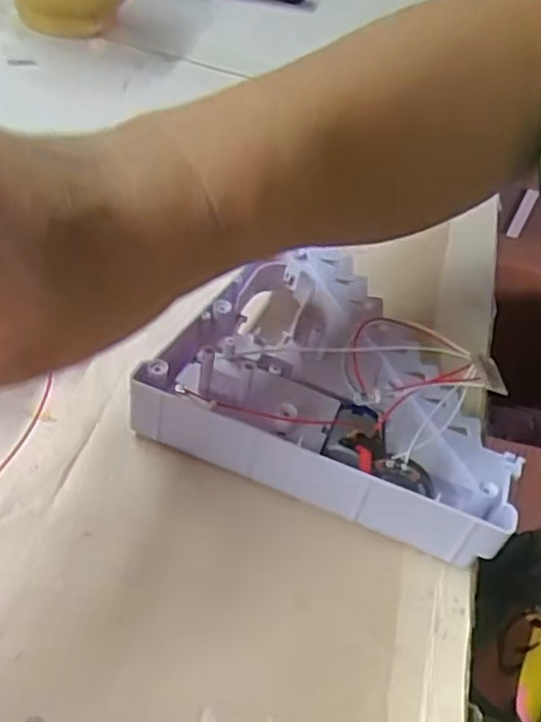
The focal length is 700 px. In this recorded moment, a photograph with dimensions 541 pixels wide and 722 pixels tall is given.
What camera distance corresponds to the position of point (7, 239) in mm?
144

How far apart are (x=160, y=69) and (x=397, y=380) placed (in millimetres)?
290

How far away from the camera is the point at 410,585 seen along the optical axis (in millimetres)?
237

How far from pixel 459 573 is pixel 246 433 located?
88mm

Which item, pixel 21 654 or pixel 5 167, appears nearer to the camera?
pixel 5 167

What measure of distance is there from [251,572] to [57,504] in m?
0.07

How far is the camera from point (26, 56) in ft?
1.44

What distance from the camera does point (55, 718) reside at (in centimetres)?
19.4

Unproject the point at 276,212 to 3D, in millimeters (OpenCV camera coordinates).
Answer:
(2, -44, 207)

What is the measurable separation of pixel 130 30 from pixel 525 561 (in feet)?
1.40

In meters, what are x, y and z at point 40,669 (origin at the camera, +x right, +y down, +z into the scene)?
(-0.067, 0.090, 0.201)

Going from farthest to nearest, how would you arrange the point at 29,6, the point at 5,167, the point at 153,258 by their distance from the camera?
the point at 29,6
the point at 153,258
the point at 5,167

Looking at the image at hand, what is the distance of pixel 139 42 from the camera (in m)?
0.49

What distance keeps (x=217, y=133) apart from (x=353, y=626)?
0.16 metres

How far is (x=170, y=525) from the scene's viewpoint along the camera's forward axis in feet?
0.79

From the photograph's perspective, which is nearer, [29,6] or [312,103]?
[312,103]

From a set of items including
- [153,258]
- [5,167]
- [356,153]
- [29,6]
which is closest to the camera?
[5,167]

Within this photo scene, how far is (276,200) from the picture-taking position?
20.4 centimetres

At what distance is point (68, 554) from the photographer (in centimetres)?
22.6

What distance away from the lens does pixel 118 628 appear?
21.2cm

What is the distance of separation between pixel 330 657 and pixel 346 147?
15.8 centimetres

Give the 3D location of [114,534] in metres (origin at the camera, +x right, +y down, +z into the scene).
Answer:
(-0.052, 0.058, 0.234)

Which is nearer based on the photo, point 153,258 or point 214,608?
point 153,258
